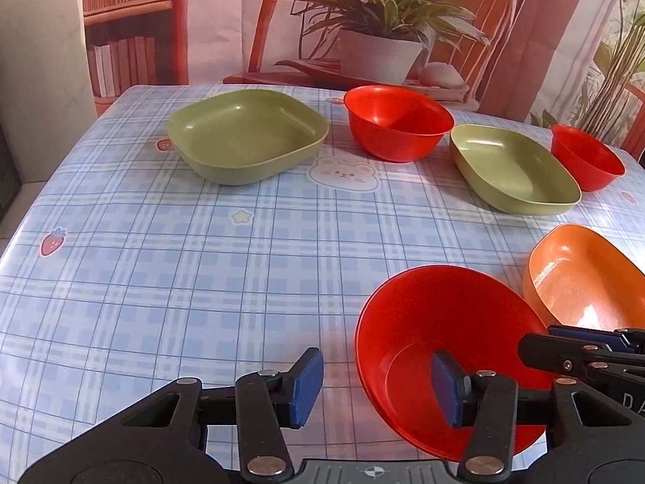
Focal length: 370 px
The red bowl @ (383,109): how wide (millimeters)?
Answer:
~93 millimeters
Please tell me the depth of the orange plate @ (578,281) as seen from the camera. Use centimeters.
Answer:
~31.5 centimeters
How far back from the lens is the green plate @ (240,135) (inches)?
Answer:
~14.0 inches
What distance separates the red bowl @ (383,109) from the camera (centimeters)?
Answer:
~40.6 centimeters
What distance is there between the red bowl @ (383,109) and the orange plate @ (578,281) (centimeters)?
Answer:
~28.5 centimeters
